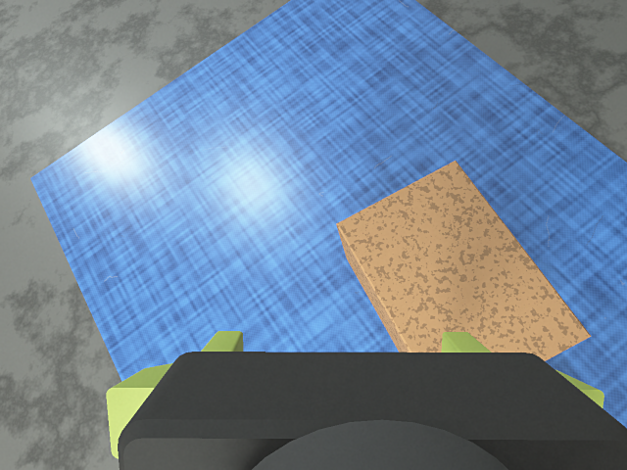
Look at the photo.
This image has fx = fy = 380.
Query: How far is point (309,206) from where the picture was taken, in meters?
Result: approx. 0.252 meters
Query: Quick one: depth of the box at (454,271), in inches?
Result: approx. 6.3 inches
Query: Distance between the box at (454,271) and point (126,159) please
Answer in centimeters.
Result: approx. 25.0 centimeters
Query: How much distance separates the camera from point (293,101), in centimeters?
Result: approx. 28.2 centimeters
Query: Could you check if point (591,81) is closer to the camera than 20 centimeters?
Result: no
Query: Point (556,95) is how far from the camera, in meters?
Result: approx. 0.251 meters
